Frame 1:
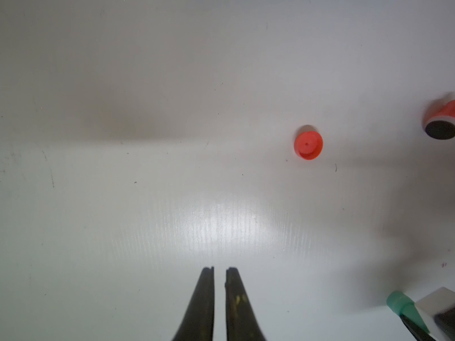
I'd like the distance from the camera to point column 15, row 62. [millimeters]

139

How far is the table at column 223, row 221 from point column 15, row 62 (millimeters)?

211

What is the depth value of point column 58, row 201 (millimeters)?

166

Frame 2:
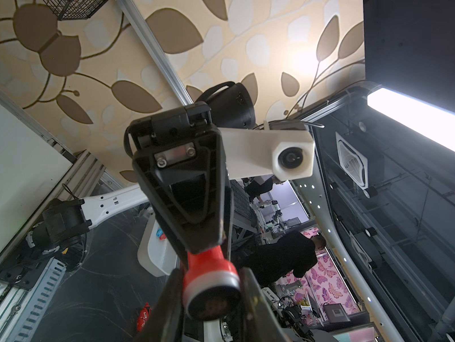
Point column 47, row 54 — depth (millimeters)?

472

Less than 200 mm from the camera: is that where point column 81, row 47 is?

nope

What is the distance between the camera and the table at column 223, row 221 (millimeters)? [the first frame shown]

197

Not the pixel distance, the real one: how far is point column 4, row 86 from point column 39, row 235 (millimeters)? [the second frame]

451

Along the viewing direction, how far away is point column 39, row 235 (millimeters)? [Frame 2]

364

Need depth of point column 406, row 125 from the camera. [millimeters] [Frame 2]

469

